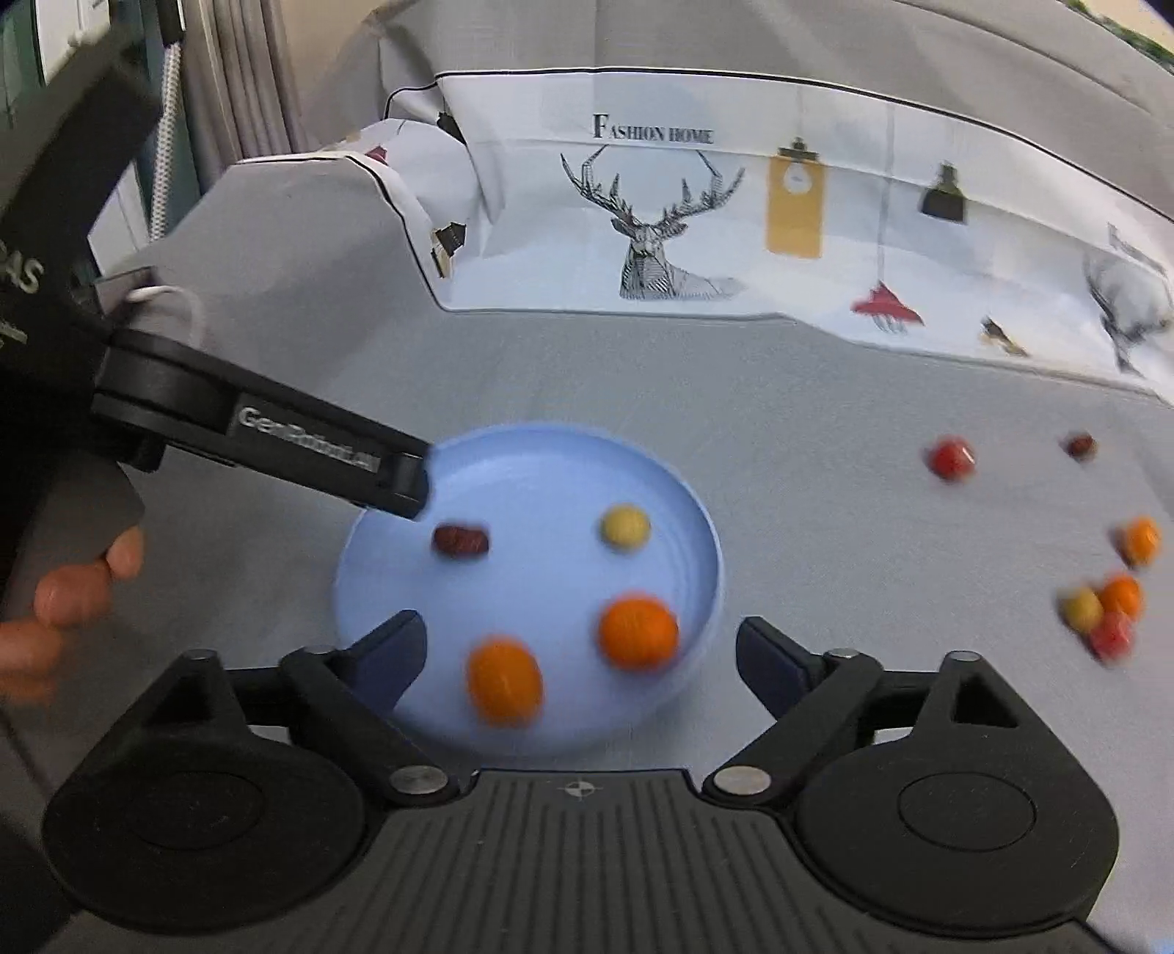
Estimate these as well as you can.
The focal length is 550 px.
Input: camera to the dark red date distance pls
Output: approximately 293 mm
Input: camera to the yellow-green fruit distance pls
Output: approximately 296 mm
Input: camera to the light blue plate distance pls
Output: approximately 300 mm
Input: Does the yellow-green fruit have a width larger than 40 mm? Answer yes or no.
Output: no
